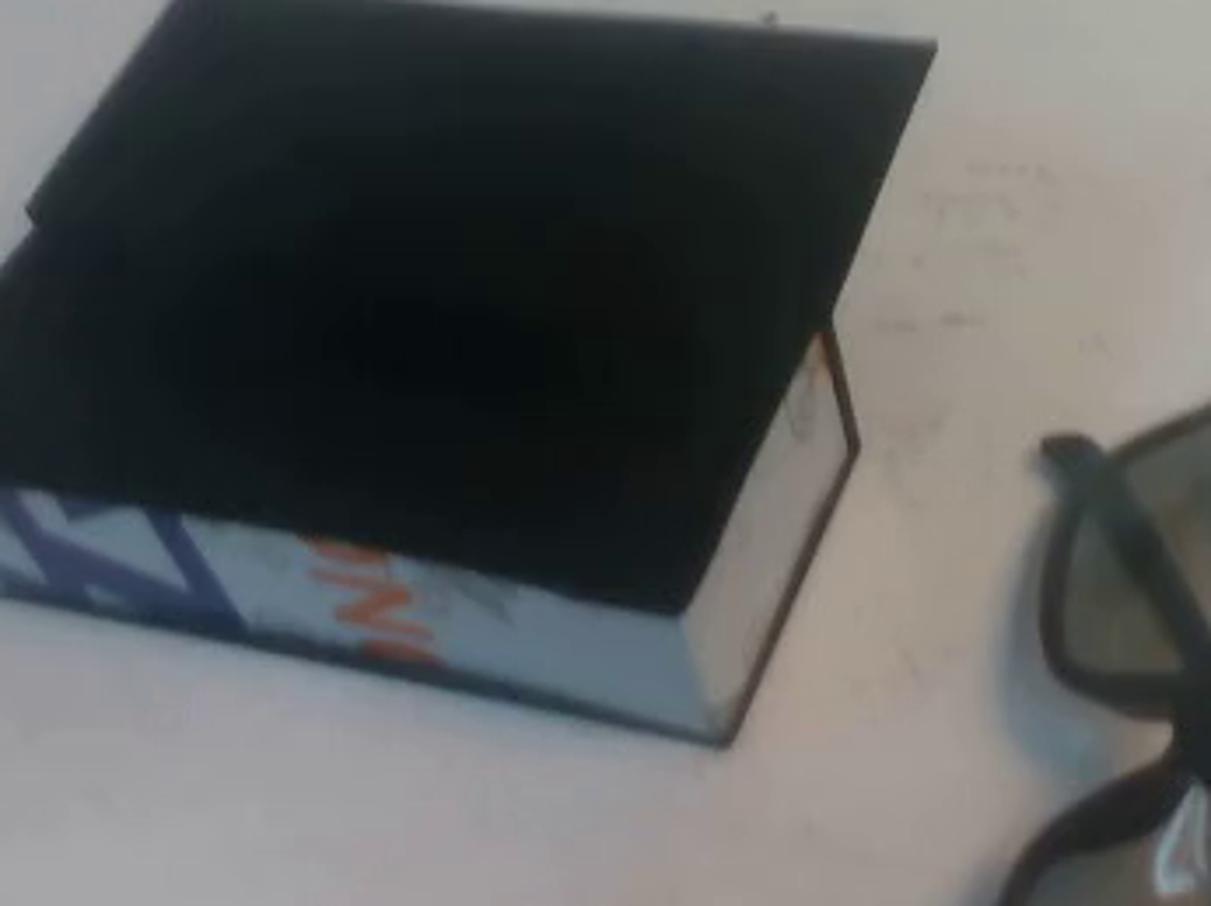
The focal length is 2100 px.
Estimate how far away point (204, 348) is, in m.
0.370
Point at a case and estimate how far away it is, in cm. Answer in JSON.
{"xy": [421, 327], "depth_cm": 36.4}
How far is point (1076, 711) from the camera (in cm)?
33.8
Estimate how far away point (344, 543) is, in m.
0.336
